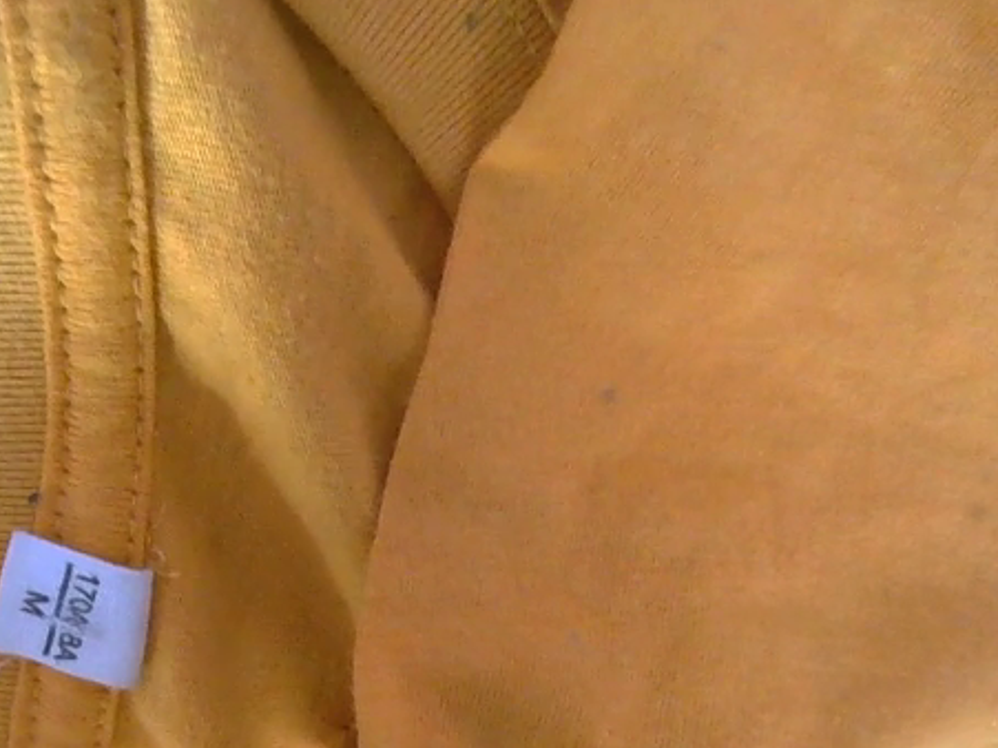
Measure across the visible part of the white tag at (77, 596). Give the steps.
Real size ≈ 1.3 cm
Edges: (56, 669), (90, 556)
Apparent size = √((90 − 56)² + (669 − 556)²) = 118 px
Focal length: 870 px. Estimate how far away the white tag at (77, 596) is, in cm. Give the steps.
Depth = focal length × real size ÷ apparent size = 870 × 1.3 ÷ 118 = 9.6 cm
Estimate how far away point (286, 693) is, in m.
0.105
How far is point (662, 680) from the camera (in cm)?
11.0
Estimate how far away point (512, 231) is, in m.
0.093
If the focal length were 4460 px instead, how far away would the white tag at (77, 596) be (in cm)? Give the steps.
Depth = focal length × real size ÷ apparent size = 4460 × 1.3 ÷ 118 = 49.1 cm
